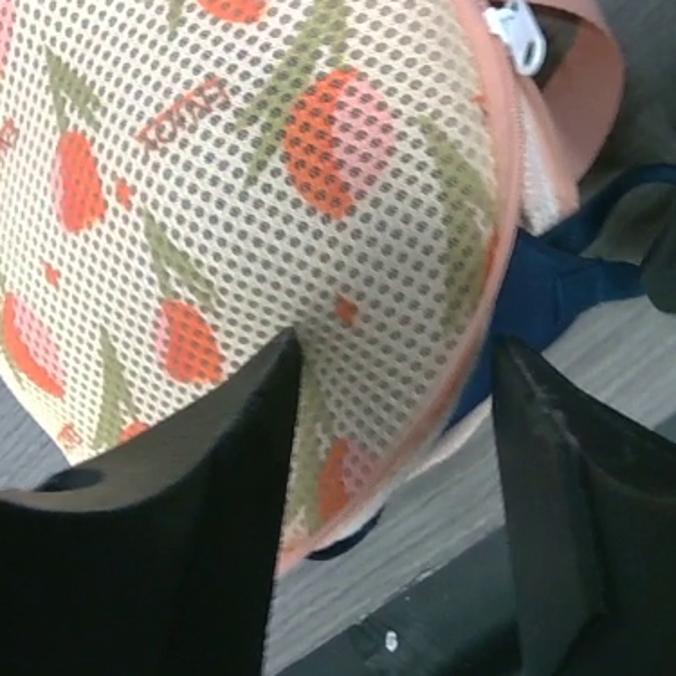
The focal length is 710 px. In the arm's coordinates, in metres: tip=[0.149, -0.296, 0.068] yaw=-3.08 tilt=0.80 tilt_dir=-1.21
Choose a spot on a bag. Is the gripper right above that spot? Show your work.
Bag: pixel (226, 105)
Where the gripper would land: (402, 348)
Gap right in the image: about -0.035 m
Gap up in the image: about 0.050 m
Image right, in the arm's axes = (cos(yaw), sin(yaw)) = (cos(-3.08), sin(-3.08)) = (-0.998, -0.062)
Image up, in the arm's axes = (-sin(yaw), cos(yaw)) = (0.062, -0.998)
Move = gap right * image right + gap up * image up = -0.035 * (-0.998, -0.062) + 0.050 * (0.062, -0.998) = (0.038, -0.048) m
Goal = tip + move = (0.149, -0.296) + (0.038, -0.048) = (0.187, -0.344) m
Distance to move = sqrt(0.038^2 + (-0.048)^2) = 0.061 m
Lined up (within 0.02 m)? 0.061 >= 0.02, so no
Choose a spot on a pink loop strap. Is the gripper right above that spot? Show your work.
Pink loop strap: pixel (586, 85)
Where the gripper would land: (402, 348)
Gap right in the image: about 0.035 m
Gap up in the image: about 0.059 m
Image right, in the arm's axes = (cos(yaw), sin(yaw)) = (cos(-3.08), sin(-3.08)) = (-0.998, -0.062)
Image up, in the arm's axes = (-sin(yaw), cos(yaw)) = (0.062, -0.998)
Move = gap right * image right + gap up * image up = 0.035 * (-0.998, -0.062) + 0.059 * (0.062, -0.998) = (-0.031, -0.061) m
Goal = tip + move = (0.149, -0.296) + (-0.031, -0.061) = (0.118, -0.357) m
Distance to move = sqrt((-0.031)^2 + (-0.061)^2) = 0.068 m
Lined up (within 0.02 m)? 0.068 >= 0.02, so no
